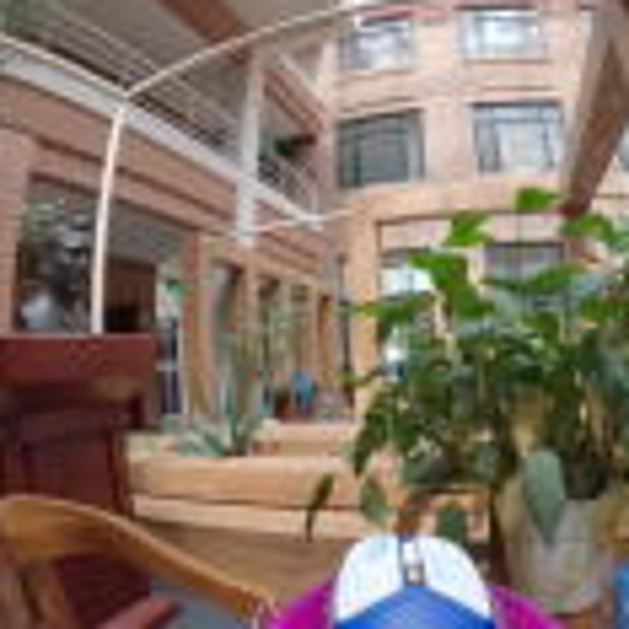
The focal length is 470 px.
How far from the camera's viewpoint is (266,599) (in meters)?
0.697

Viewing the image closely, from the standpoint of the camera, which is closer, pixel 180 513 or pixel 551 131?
pixel 180 513

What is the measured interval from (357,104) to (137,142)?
4.349 m

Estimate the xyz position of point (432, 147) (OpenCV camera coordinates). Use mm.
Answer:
(1756, -2762, 7126)

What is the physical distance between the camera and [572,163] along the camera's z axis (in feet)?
10.683

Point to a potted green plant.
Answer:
(534, 352)

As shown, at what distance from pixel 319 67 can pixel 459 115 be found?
130.38 inches

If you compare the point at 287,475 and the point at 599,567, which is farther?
the point at 287,475

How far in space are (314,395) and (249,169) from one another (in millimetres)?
3542

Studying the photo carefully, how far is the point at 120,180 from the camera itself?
5.106 m

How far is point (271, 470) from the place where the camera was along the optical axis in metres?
2.122

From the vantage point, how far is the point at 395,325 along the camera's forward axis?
1009mm

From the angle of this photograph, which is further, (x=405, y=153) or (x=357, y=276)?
(x=405, y=153)

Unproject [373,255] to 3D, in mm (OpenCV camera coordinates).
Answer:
(602, -637, 4945)

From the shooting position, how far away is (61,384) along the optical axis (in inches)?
50.10

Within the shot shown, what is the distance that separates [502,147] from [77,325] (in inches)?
266.87

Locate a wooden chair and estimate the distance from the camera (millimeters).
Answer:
(51, 610), 713 millimeters

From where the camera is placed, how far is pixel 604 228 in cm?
76.2

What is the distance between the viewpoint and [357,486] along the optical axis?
1910 mm
